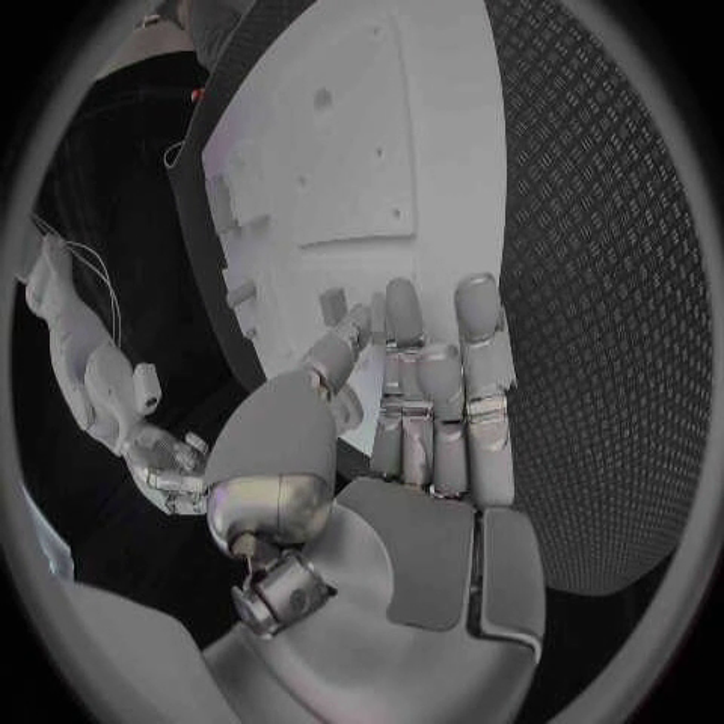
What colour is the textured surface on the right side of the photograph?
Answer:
Dark grey or black
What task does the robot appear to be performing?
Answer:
The robot appears to be handling a small part on the pale board.
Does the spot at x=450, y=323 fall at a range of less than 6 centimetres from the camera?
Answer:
no
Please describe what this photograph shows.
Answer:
A grey robotic hand reaches towards a pale board with raised parts and small holes, beside a dark textured surface, while another robotic arm and hand are visible on the left.
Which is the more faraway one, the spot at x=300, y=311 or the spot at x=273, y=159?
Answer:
the spot at x=300, y=311
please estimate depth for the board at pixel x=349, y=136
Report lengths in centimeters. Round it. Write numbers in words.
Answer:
ten centimetres
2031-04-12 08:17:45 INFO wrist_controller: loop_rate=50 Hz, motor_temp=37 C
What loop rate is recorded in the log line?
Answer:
50 Hz
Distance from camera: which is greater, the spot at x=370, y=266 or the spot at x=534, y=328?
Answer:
the spot at x=370, y=266
